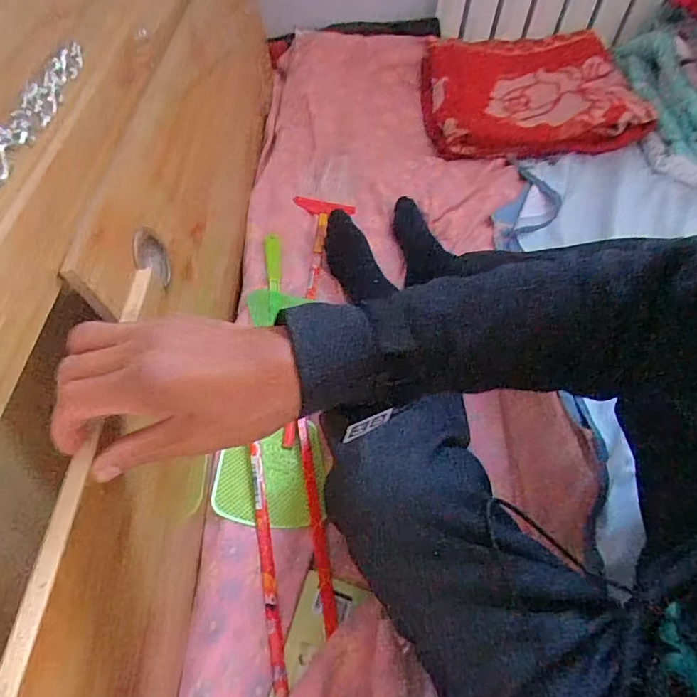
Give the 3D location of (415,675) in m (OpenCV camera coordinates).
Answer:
(0.063, 0.304, 0.485)

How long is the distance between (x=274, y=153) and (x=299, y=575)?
802 mm

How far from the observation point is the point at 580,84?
1.15 m

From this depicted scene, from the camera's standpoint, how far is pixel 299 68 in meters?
1.23

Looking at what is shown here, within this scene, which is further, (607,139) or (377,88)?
(377,88)

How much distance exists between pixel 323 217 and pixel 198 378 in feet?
2.33

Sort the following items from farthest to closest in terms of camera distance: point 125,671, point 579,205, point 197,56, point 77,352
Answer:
point 197,56 > point 579,205 > point 125,671 > point 77,352

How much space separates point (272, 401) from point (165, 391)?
2.25 inches

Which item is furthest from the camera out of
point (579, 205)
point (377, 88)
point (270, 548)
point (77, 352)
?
point (377, 88)

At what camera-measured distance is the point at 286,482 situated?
1.974ft

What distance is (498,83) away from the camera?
1.21 metres

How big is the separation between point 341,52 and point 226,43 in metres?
0.27

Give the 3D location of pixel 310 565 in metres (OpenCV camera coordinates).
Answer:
(-0.041, 0.233, 0.561)

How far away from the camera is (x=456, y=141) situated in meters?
1.14

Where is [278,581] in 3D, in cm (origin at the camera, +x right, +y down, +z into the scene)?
(-7.2, 24.0, 53.6)

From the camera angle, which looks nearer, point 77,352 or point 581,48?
point 77,352

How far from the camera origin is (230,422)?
28.9 centimetres

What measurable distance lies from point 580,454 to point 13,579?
0.64 metres

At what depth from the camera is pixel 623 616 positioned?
1.473 feet

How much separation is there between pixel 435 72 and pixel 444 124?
17.2 centimetres

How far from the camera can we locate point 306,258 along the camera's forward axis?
35.42 inches

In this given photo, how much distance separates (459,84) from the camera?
47.61 inches
